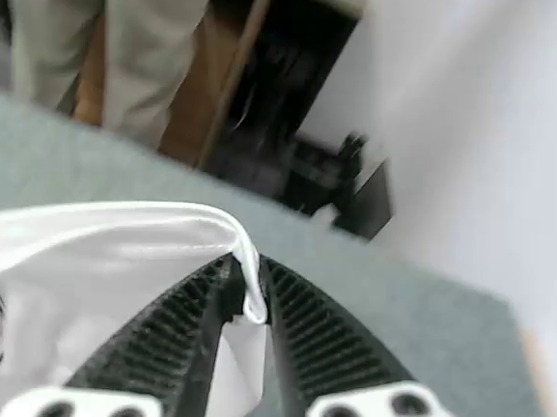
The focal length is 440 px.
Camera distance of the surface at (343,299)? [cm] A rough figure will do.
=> 53 cm
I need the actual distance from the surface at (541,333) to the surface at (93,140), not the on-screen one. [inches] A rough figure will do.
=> 26 in
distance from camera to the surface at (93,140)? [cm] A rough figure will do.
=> 59 cm
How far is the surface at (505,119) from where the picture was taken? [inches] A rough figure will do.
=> 32 in
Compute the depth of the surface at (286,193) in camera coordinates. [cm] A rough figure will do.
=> 145 cm
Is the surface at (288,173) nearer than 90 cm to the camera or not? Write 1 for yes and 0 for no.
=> 0
